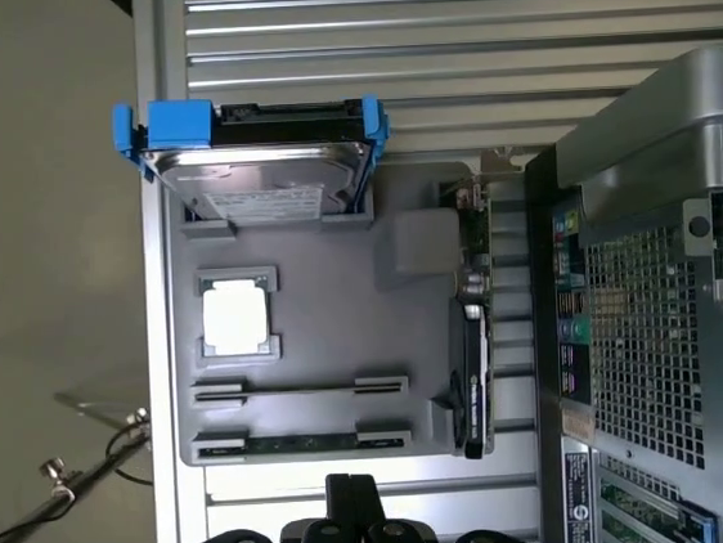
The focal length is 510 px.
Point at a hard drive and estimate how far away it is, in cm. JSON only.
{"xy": [250, 165], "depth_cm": 22.5}
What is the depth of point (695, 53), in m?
0.20
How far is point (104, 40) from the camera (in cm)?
125.6
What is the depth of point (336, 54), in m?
0.38
